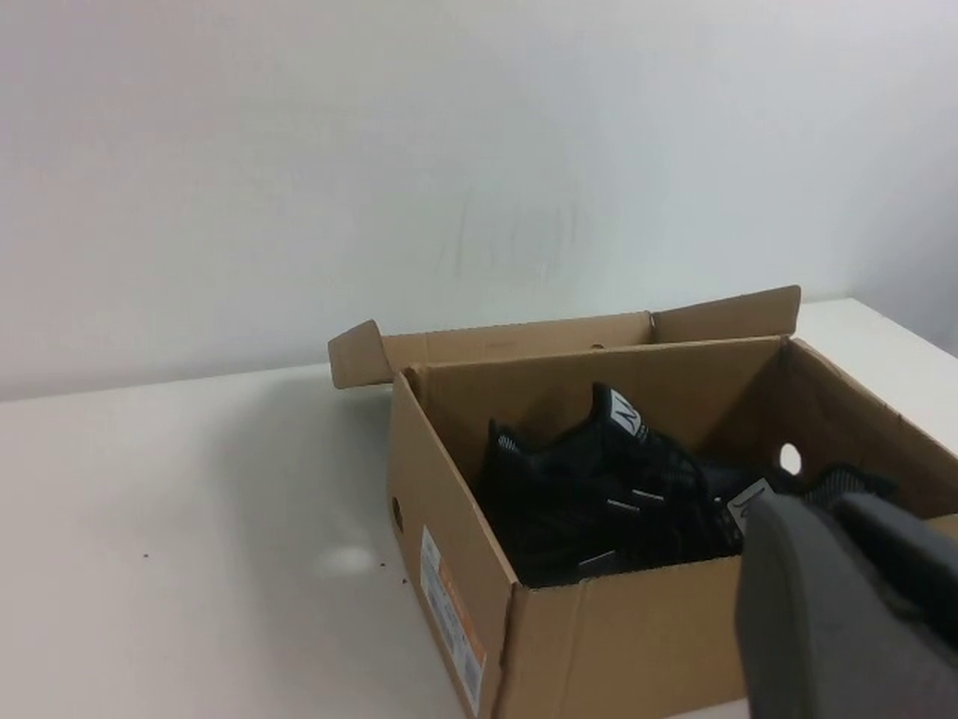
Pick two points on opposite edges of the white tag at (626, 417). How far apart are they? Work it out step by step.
True size: about 2.8 cm
Edges: (610, 401), (638, 429)
Size in pixels = sqrt((638 - 610)^2 + (429 - 401)^2) = 40 px
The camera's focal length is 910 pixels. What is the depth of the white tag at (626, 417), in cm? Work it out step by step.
Distance from the camera = focal length * true size / size in pixels = 910 * 2.8 / 40 = 63.7 cm
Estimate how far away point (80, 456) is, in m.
0.682
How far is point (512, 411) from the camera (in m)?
0.629
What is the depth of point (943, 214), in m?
1.080
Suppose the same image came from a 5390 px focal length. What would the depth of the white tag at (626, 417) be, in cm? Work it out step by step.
Distance from the camera = focal length * true size / size in pixels = 5390 * 2.8 / 40 = 377.3 cm
